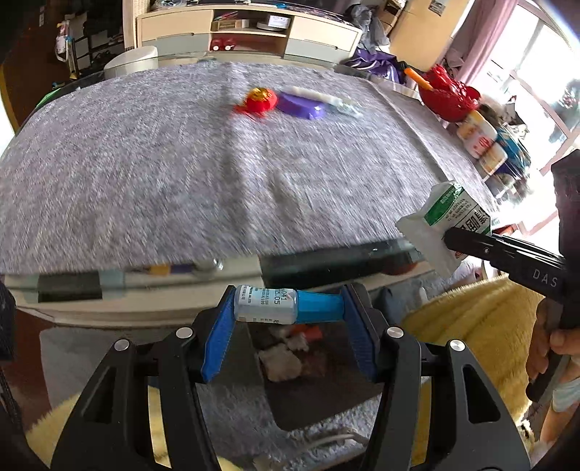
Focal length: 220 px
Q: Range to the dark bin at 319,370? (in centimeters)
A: That's 40.8 centimeters.
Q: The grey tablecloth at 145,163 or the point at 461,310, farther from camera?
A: That's the point at 461,310.
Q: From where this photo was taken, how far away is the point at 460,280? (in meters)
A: It's roughly 0.703 meters from the lens.
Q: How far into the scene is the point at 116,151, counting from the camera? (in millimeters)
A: I'd say 173 millimeters.
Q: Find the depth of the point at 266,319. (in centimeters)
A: Estimated at 10.6 centimeters.
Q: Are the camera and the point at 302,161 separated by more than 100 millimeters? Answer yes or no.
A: Yes
